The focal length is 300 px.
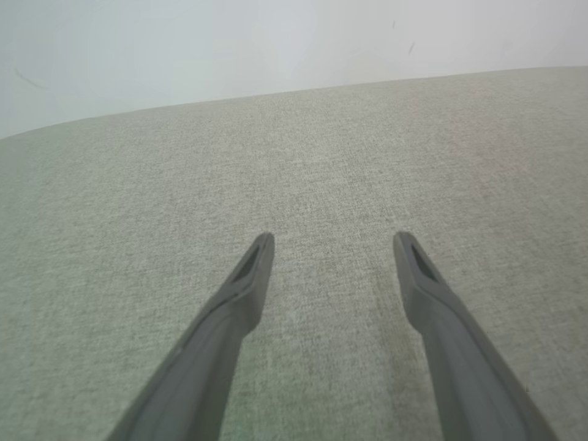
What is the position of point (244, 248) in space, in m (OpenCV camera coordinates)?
(-0.024, 0.014, 0.151)

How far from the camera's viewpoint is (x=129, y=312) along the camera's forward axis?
0.135m

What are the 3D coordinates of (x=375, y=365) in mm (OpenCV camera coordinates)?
(30, 54, 104)

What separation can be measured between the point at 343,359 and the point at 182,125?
0.806ft

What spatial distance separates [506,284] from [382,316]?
0.058 meters

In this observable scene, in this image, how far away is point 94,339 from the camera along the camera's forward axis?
5.06 inches

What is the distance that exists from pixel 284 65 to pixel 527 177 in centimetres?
42.3

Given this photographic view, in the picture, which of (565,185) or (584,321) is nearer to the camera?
(584,321)

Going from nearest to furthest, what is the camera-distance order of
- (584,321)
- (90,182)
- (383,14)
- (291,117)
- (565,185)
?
(584,321) < (565,185) < (90,182) < (291,117) < (383,14)

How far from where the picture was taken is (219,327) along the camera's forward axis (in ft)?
0.238

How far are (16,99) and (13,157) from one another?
30.1 cm

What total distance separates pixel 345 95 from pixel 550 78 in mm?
224

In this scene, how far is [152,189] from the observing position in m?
0.200

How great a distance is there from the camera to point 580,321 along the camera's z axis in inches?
4.06

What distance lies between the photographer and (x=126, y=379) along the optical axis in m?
0.115

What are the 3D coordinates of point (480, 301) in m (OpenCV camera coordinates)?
(0.078, 0.034, 0.115)

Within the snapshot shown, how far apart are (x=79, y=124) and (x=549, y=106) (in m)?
0.447

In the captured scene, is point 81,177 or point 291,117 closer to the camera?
point 81,177

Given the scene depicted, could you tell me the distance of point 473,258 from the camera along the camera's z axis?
5.09 inches

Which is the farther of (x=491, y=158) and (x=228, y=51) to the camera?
(x=228, y=51)

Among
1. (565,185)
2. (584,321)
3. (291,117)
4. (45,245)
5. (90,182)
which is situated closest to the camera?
(584,321)

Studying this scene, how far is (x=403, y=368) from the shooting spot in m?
0.102

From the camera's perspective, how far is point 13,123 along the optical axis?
0.515 metres
